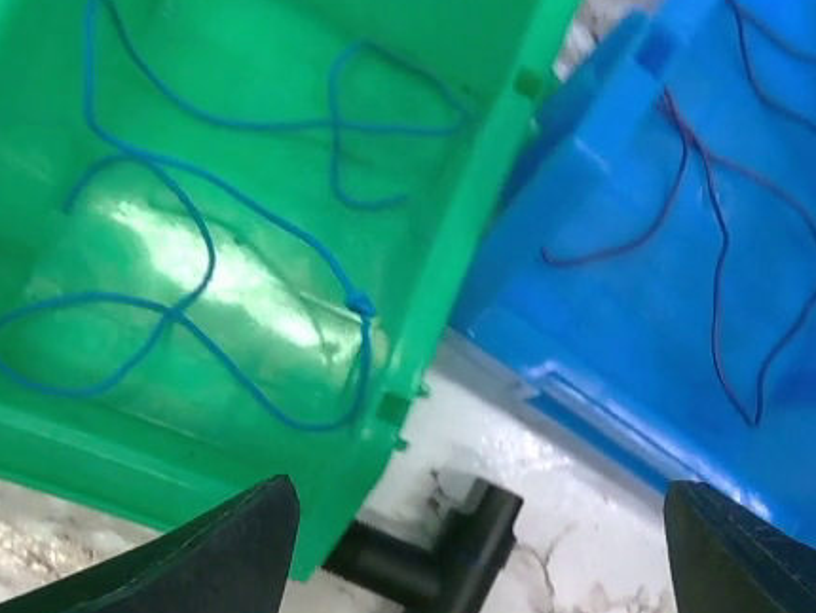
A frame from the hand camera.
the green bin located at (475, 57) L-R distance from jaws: Left 0.3 inches
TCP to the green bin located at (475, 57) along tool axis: 6.0 inches
